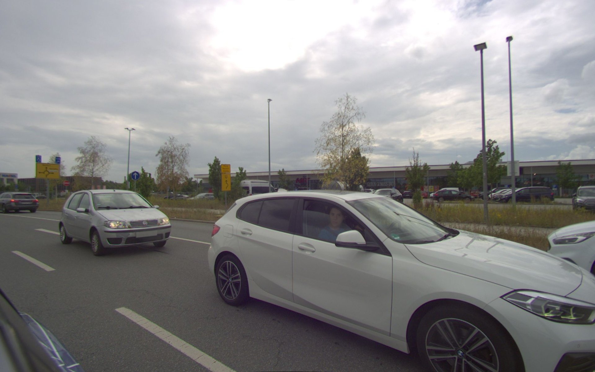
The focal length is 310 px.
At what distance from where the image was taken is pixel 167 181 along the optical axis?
93.8 ft

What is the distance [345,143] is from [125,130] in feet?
120

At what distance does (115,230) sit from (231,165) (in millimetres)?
9627

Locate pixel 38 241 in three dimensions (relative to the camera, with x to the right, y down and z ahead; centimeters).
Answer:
(-746, 161, 906)

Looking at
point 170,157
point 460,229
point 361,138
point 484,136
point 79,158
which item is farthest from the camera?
point 79,158

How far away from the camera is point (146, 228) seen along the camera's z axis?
693 centimetres

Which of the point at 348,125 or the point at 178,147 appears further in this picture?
the point at 178,147

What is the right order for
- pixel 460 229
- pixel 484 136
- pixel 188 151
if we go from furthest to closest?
pixel 188 151, pixel 484 136, pixel 460 229

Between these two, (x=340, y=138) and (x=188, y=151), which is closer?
(x=340, y=138)

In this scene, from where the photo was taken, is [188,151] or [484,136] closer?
[484,136]

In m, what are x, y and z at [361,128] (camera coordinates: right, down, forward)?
(4.19, -3.33, 18.78)

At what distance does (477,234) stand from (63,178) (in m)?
43.9

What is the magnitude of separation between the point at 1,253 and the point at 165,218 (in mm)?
3957

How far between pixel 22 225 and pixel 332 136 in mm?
16096

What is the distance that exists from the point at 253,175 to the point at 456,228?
72.9 m

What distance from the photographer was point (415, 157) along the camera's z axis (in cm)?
2169

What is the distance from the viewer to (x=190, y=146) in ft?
100

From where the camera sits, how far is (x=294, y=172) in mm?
71750

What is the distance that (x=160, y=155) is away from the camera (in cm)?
2984

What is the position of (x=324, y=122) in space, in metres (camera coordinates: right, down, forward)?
(1.90, -3.61, 18.48)

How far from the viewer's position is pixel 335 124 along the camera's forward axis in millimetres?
19618

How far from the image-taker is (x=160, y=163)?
95.7 ft

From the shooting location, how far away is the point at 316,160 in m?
19.5
